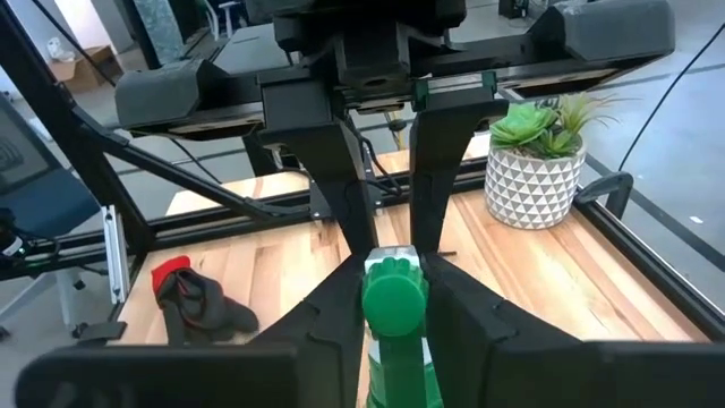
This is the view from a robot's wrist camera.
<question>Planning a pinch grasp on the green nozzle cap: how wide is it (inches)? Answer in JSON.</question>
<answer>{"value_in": 0.6}</answer>
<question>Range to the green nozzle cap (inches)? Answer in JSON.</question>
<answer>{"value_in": 3.2}</answer>
